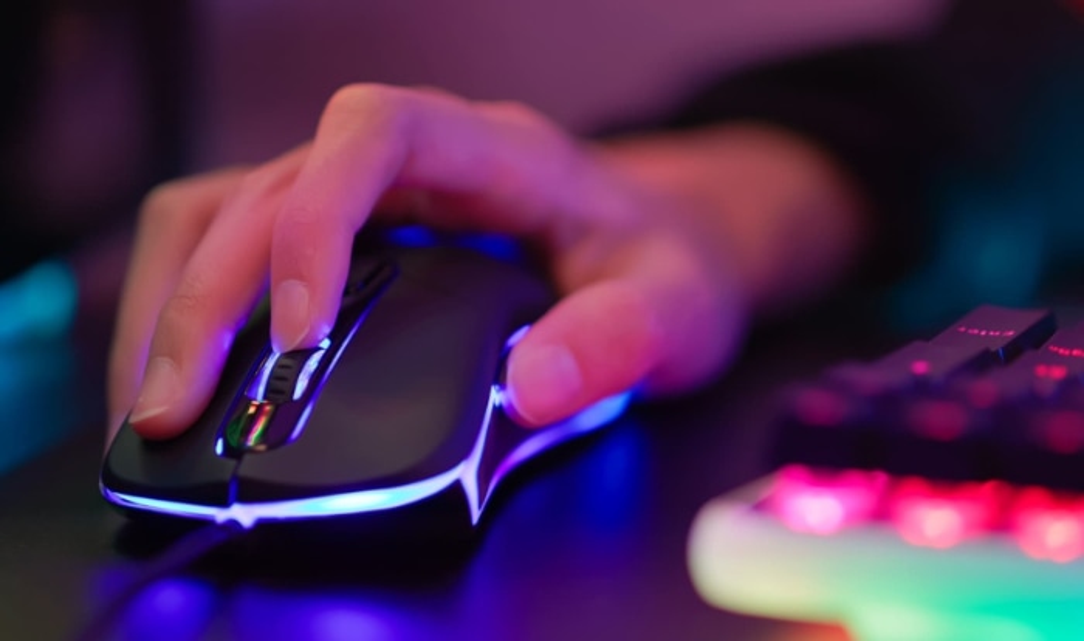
Could you check which is nearer to the camera, the point at x=466, y=144 or the black gaming mouse near x=361, y=404?
the black gaming mouse near x=361, y=404
Checking: how far is the point at x=288, y=449 from the black gaming mouse near x=361, y=404?
approximately 1.6 centimeters
Tell me the distance between the camera and the point at x=528, y=390.
approximately 35.0 centimeters
How far does the point at x=288, y=449 lie from the point of view of this shot?
approximately 31.7 centimeters
Need depth of the point at x=282, y=383 from the camera.
approximately 33.2 centimeters
